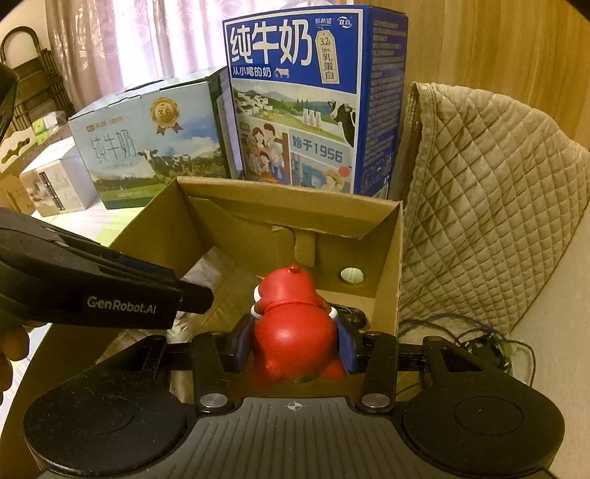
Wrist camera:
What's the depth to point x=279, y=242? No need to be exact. 26 cm
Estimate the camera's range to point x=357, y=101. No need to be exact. 23 cm
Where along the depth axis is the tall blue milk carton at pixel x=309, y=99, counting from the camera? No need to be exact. 27 cm
